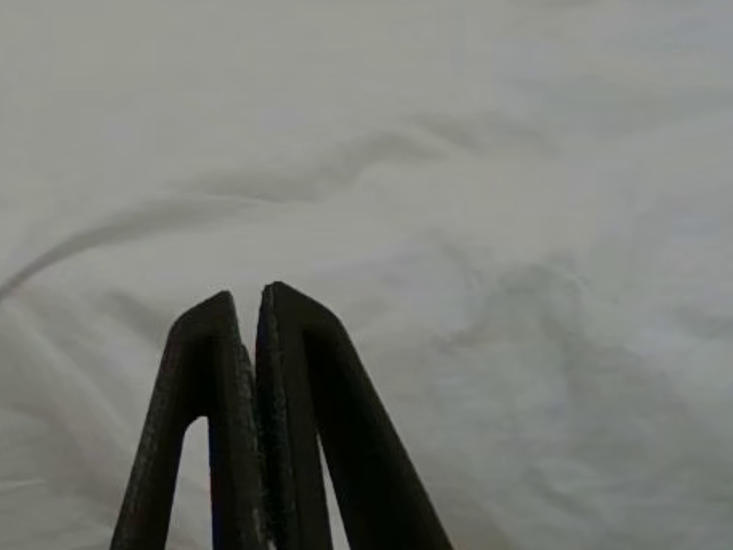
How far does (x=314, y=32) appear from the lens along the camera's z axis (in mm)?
488

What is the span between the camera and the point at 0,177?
41.6 centimetres

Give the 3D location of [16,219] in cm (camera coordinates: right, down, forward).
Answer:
(-14.0, -2.3, 40.9)

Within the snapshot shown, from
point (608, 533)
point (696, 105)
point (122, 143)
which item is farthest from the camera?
point (696, 105)

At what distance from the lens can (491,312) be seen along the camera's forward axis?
44.6 centimetres

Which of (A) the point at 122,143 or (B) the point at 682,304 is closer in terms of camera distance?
(A) the point at 122,143

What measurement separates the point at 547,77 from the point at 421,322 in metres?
0.14

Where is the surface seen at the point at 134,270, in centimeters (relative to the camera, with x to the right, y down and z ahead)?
(-9.2, -0.2, 41.0)

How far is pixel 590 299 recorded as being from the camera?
455 millimetres

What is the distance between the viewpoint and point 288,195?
17.25 inches

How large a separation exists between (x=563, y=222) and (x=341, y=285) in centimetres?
9.9

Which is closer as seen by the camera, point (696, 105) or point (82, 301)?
point (82, 301)

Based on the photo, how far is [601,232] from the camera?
46.6 cm

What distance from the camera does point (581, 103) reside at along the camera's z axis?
0.50 metres

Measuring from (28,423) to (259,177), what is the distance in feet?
0.45

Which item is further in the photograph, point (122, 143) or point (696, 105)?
point (696, 105)

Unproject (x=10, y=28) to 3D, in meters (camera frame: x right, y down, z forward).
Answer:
(-0.159, -0.111, 0.460)

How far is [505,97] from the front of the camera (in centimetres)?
48.9

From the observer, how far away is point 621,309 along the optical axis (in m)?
0.46

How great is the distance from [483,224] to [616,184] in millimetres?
64

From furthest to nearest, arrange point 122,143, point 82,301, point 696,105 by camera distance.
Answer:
1. point 696,105
2. point 122,143
3. point 82,301

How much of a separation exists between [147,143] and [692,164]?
0.769ft

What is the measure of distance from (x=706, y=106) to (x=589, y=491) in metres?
0.18
